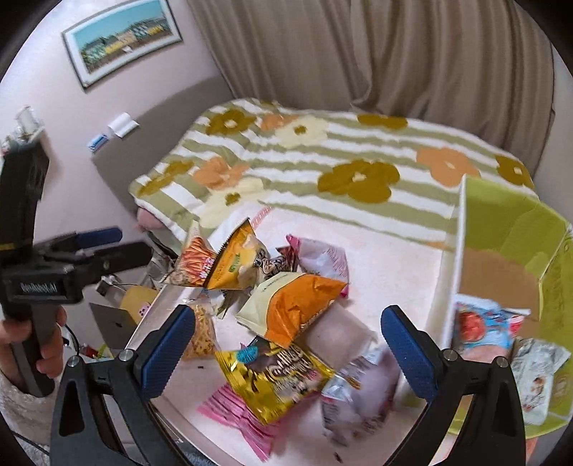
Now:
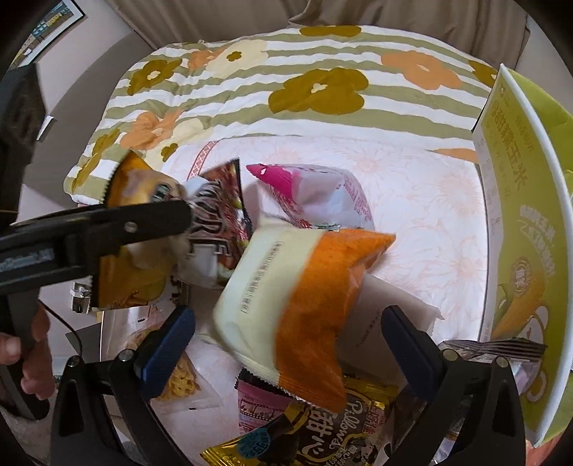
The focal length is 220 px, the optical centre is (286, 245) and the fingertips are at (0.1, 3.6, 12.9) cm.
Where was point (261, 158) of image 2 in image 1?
[296, 229]
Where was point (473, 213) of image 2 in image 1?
[426, 284]
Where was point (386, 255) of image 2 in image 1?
[354, 298]
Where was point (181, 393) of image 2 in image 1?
[201, 351]
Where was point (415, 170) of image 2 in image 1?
[391, 252]
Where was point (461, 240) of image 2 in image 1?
[411, 299]
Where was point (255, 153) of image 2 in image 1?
[295, 225]
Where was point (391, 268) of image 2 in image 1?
[355, 305]
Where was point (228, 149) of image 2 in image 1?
[278, 217]
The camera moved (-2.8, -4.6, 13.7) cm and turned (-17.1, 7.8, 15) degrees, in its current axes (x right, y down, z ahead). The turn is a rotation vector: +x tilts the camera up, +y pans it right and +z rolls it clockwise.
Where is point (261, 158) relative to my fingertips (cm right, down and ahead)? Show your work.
Match in image 1: (296, 229)
Lens distortion: small
Corrected for the turn = (296, 229) rotated by (17.1, -7.8, -15) degrees = (252, 162)
Parallax in x = 252 - 261 = -9 px, too small to triangulate
Estimated depth ≈ 25.3 cm
Right of the camera ≈ -3.0 cm
Down from the camera ≈ -10.5 cm
Offset = (right, down, depth) - fingertips = (-3.0, -10.5, 25.3) - (0.1, 3.6, 12.9) = (-3.1, -14.1, 12.4) cm
Between the fingers? no
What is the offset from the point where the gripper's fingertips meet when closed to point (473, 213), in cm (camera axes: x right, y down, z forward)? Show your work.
Match in image 1: (426, 284)
Lens distortion: too large to triangulate
Estimated depth ≈ 16.4 cm
Right of the camera ≈ 19.3 cm
Down from the camera ≈ -3.3 cm
Offset = (right, down, depth) - fingertips = (19.3, -3.3, 16.4) - (0.1, 3.6, 12.9) = (19.2, -6.9, 3.5) cm
Between the fingers? no
